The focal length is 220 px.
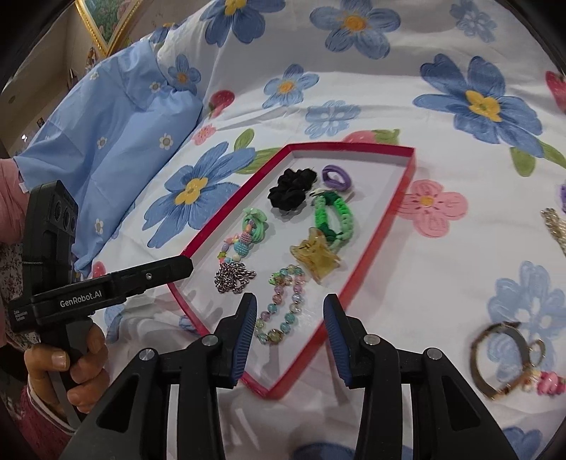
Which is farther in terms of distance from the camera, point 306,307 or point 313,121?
point 313,121

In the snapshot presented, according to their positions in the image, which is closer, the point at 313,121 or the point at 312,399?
the point at 312,399

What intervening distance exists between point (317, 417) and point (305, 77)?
0.567 meters

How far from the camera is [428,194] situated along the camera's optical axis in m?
0.195

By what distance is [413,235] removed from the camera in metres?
0.180

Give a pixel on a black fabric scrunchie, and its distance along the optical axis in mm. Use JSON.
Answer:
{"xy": [291, 189], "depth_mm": 268}

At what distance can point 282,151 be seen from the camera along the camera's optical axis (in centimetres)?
33.9

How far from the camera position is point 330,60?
1.113ft

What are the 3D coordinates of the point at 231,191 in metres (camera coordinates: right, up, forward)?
(-0.092, 0.084, 0.344)

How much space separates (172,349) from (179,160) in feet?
1.695

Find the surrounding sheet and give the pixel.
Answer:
(460,99)

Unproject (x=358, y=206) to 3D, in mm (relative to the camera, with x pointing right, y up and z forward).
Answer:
(78, 40, 227)

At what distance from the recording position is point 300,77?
15.56 inches

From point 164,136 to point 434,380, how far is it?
728 millimetres

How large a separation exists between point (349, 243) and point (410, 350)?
0.113 m

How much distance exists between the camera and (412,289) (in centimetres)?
15.3

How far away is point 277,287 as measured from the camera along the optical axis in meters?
0.202

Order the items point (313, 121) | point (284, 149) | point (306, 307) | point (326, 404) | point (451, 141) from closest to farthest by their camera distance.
point (326, 404) < point (306, 307) < point (451, 141) < point (284, 149) < point (313, 121)

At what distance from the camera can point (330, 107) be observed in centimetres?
34.9
